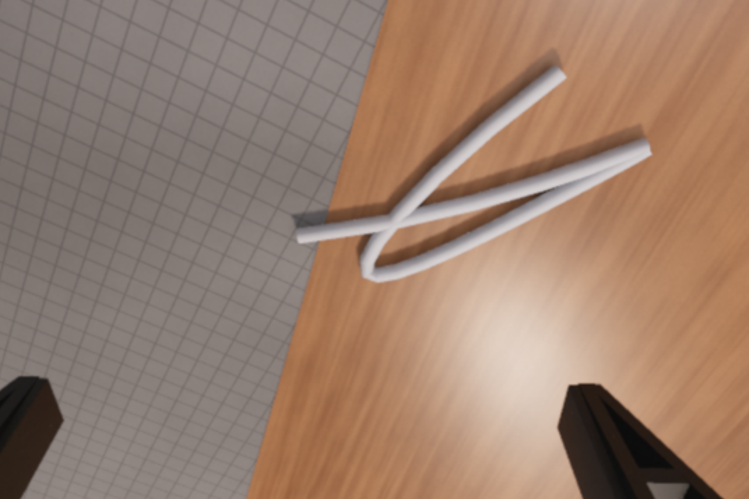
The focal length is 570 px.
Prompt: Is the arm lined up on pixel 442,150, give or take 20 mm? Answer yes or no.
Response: no

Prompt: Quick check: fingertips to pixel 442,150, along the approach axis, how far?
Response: Around 114 mm forward.

